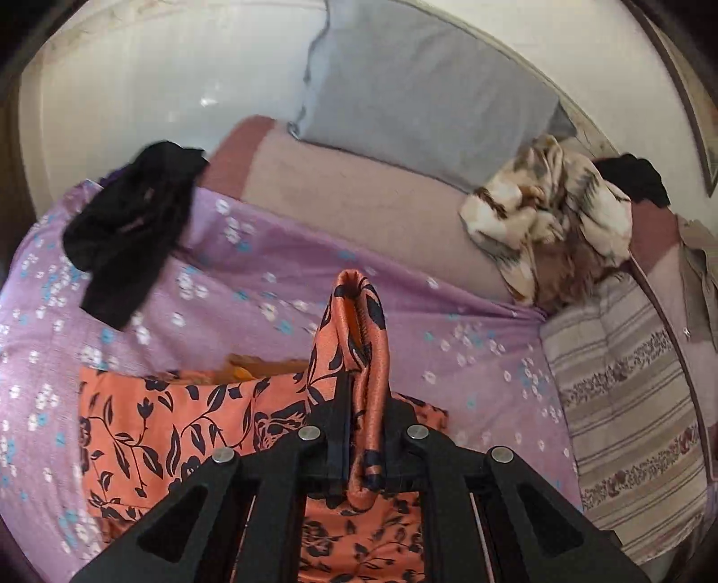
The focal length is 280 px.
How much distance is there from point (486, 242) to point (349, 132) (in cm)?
34.1

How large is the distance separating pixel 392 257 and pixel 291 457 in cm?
42.8

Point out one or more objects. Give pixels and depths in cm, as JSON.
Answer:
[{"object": "orange floral garment", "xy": [179, 417], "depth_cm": 26.5}, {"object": "black garment", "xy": [130, 232], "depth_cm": 32.4}]

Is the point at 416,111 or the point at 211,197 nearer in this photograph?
the point at 211,197

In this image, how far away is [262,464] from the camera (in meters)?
0.067

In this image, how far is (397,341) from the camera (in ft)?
1.536

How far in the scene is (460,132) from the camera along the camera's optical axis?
1.479ft

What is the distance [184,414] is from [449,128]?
0.655 m

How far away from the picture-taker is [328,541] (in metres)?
0.238

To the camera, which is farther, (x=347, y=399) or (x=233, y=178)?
(x=233, y=178)

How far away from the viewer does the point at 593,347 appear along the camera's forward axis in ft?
1.626

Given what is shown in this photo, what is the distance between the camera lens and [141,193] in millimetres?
373

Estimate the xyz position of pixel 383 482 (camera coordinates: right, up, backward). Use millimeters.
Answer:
(8, -52, -71)

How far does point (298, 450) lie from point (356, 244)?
401 mm

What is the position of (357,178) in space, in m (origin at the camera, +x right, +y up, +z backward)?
(0.000, 0.228, -0.447)

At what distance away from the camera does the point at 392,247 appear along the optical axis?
46.7cm

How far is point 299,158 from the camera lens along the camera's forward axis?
421mm

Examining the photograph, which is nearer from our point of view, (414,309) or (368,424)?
(368,424)
